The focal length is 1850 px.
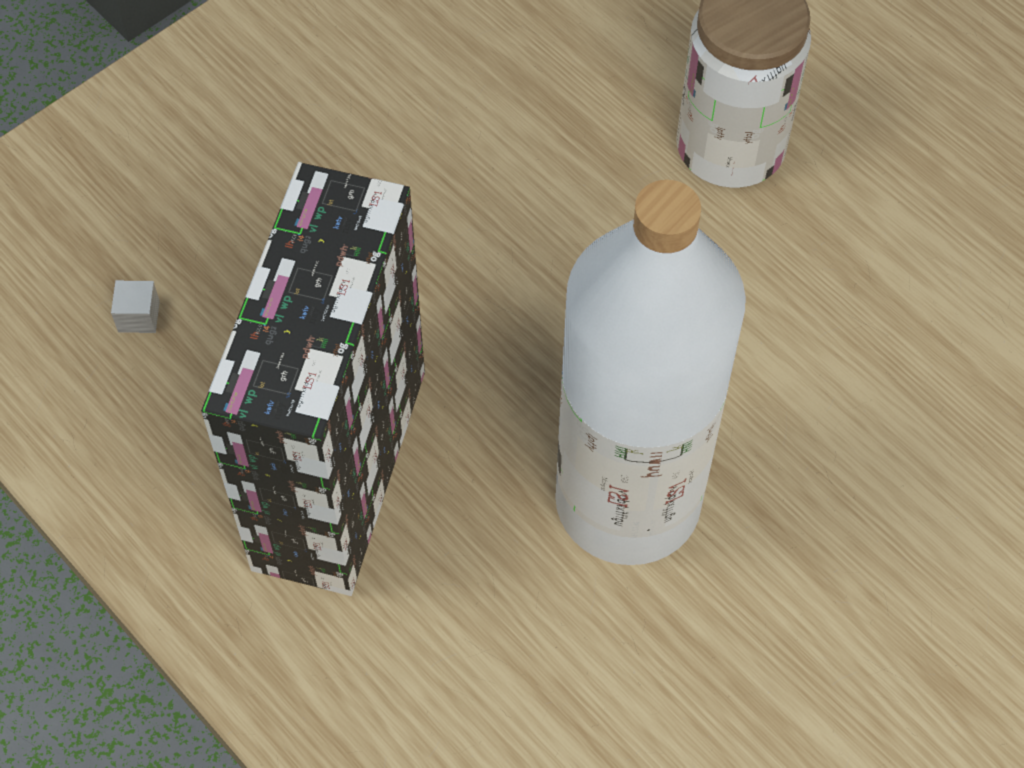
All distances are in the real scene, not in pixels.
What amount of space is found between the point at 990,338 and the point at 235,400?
0.508 m

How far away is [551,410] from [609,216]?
0.149 metres

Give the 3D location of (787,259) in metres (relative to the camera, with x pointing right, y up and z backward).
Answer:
(0.178, 0.080, -1.193)

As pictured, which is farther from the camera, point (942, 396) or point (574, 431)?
point (942, 396)

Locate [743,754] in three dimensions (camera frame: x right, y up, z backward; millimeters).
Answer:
(130, -208, -1036)

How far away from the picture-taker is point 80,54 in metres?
2.380

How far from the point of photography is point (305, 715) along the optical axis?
3.432ft

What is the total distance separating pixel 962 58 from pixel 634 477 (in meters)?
0.465

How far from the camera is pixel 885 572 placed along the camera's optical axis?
1.089m

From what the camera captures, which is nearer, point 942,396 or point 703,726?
point 703,726

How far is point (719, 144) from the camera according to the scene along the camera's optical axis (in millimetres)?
1176

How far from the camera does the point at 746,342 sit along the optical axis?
116.3 cm

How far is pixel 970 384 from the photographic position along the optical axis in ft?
3.771

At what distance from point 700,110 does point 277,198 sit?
28.3 cm

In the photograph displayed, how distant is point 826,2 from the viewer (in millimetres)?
1295

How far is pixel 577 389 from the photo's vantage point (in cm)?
94.3

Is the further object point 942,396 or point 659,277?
point 942,396
